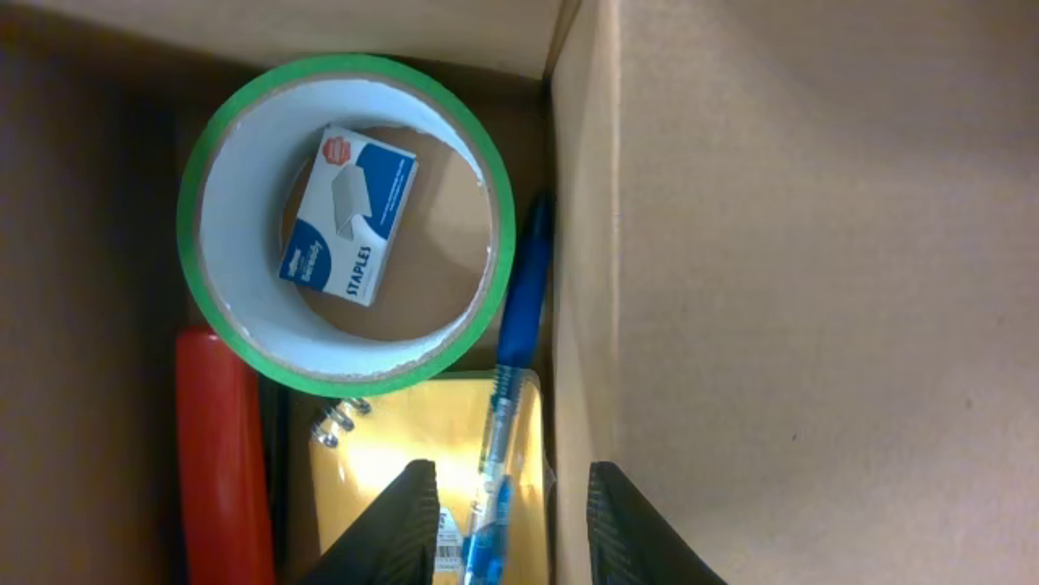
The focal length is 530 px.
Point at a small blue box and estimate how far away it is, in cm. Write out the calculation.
Pixel: (346, 215)
Edges: (324, 290), (373, 140)
Size in the image = sqrt((373 - 324)^2 + (290 - 140)^2) = 158 px
Actual size: about 5.1 cm
Distance = focal length * actual size / size in the image = 530 * 5.1 / 158 = 17.1 cm
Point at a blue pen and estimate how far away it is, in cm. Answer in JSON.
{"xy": [518, 351], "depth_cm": 17.0}
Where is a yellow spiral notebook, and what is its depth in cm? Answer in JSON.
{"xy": [382, 463], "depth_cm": 17.6}
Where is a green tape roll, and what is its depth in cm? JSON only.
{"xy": [463, 278], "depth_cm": 18.9}
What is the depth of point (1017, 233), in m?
0.11
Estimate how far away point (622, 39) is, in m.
0.09
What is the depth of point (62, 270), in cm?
13.5
